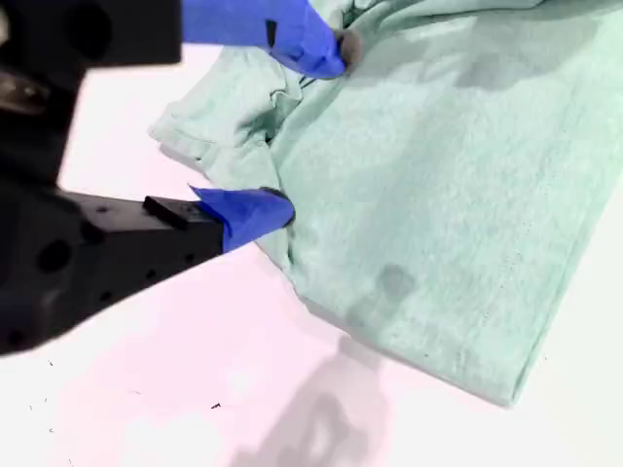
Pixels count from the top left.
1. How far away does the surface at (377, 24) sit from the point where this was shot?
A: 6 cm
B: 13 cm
B: 13 cm
